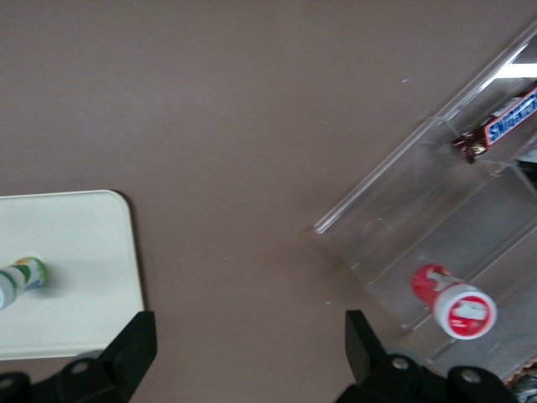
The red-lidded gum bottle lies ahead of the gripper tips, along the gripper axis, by 162 mm.
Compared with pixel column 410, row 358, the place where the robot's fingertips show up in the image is higher.
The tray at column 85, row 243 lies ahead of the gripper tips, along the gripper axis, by 334 mm.
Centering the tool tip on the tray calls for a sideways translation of 280 mm left.
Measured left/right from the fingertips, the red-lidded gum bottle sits 192 mm right.
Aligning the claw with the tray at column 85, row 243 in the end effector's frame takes 280 mm left and 55 mm down.
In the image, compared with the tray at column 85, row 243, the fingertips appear lower.
